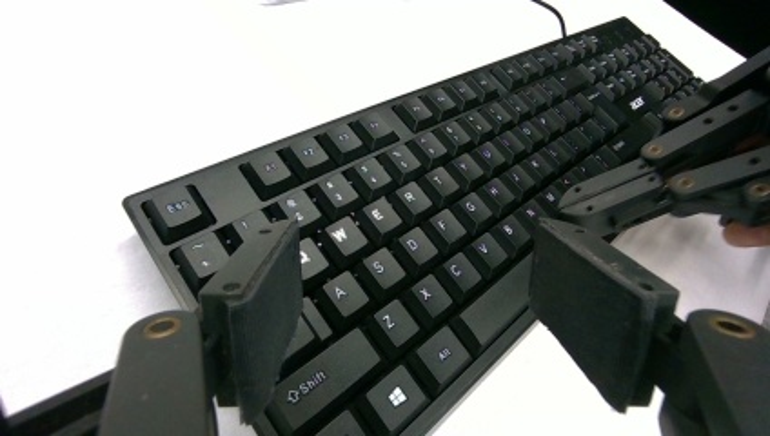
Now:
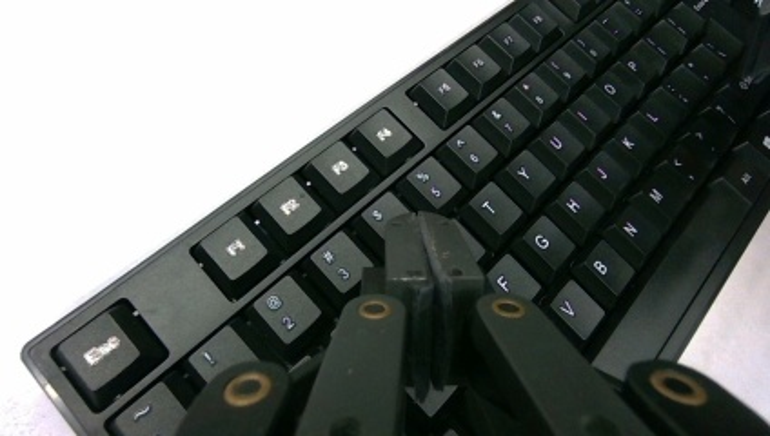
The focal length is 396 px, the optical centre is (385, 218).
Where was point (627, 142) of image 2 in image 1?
[535, 163]
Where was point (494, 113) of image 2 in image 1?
[448, 129]
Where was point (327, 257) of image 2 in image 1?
[329, 185]
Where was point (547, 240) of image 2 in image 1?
[474, 206]
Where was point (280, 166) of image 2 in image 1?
[306, 131]
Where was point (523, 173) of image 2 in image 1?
[463, 166]
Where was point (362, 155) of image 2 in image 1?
[358, 134]
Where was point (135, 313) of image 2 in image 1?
[198, 194]
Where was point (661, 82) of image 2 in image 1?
[562, 135]
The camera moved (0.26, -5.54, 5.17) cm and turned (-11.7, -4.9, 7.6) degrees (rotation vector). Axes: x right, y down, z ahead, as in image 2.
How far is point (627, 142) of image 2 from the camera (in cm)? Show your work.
Match in image 1: (535, 163)
Lens distortion: small
With the camera's turn undone = (535, 163) rotated by (11.7, 4.9, -7.6) degrees = (570, 49)
Parallax in y = 49 − 142 = -93 px
Pixels from centre = 49 − 218 = -169 px
Depth = (focal length × move down − pixels from centre × move ahead) / parallax = (396 × (-5.54) − (-169) × 5.17) / (-93) = (-2193.84 − (-873.73)) / (-93) = -1320.11 / (-93) = 14.2 cm
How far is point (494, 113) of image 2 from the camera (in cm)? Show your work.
Match in image 1: (448, 129)
Lens distortion: small
With the camera's turn undone = (448, 129) rotated by (11.7, 4.9, -7.6) degrees = (470, 26)
Parallax in y = 26 − 113 = -87 px
Pixels from centre = 26 − 218 = -192 px
Depth = (focal length × move down − pixels from centre × move ahead) / parallax = (396 × (-5.54) − (-192) × 5.17) / (-87) = (-2193.84 − (-992.64)) / (-87) = -1201.2 / (-87) = 13.8 cm
